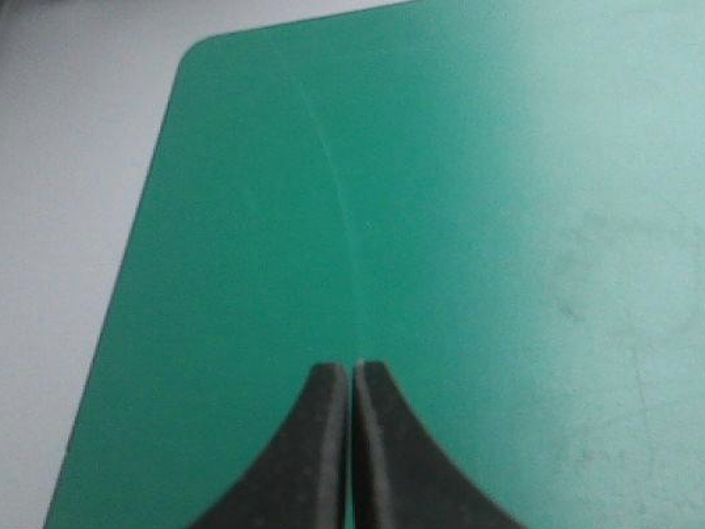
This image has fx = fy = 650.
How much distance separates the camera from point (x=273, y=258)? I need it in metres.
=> 0.432
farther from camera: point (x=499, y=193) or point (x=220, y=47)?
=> point (x=220, y=47)
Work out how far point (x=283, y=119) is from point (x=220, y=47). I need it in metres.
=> 0.105
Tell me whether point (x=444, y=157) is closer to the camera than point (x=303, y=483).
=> No.
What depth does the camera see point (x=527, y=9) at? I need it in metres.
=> 0.463
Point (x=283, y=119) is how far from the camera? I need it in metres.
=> 0.480
